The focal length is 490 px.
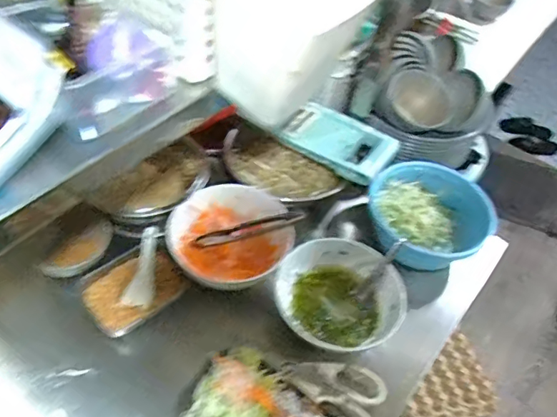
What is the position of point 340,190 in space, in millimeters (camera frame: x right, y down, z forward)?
(101, -30, 806)

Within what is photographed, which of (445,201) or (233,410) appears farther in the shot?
(445,201)

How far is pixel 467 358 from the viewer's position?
155.7cm

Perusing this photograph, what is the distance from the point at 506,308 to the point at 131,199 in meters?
1.587

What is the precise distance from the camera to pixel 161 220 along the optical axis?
74.5 cm

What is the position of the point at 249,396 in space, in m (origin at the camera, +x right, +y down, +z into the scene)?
(-0.035, 0.225, 0.587)

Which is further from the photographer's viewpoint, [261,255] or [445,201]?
[445,201]

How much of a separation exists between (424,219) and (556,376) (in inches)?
44.84

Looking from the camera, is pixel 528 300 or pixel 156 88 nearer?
pixel 156 88

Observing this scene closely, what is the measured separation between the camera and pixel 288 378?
2.158 ft

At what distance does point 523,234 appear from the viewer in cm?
190.9

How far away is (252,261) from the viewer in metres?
0.742

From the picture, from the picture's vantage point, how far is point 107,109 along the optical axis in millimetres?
399

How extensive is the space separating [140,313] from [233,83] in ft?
1.291

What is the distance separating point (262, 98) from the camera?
1.307ft

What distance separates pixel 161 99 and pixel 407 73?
0.557m

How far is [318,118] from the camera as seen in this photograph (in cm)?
85.0

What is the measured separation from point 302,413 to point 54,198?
0.437 metres

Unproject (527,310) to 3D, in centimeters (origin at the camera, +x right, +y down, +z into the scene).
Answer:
(91.4, 37.8, 184.7)

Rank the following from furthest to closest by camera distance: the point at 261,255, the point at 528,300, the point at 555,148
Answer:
1. the point at 555,148
2. the point at 528,300
3. the point at 261,255

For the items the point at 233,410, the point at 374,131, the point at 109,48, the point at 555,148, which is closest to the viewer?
the point at 109,48

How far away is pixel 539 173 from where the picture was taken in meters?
2.130

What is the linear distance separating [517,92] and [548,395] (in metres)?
1.596
